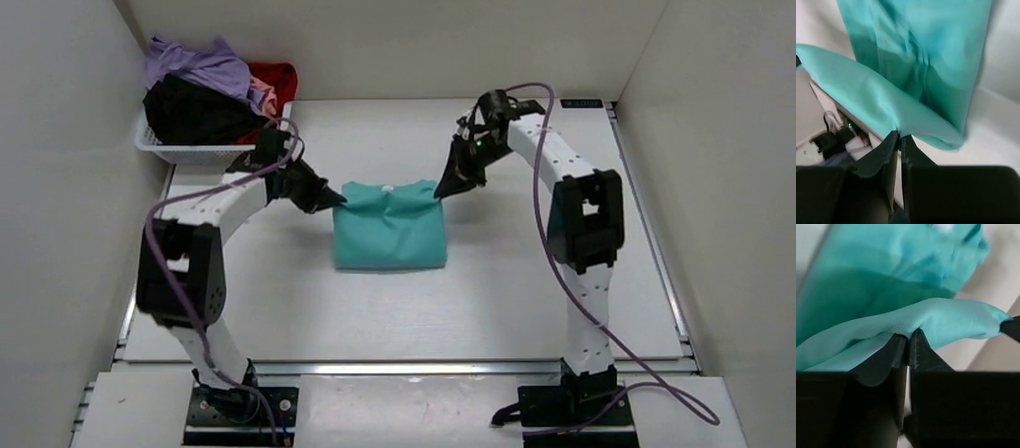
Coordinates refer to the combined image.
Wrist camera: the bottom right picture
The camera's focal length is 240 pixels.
Distance from the claw tips to the teal cloth at pixel x=912, y=274 is estimated at 5 in.
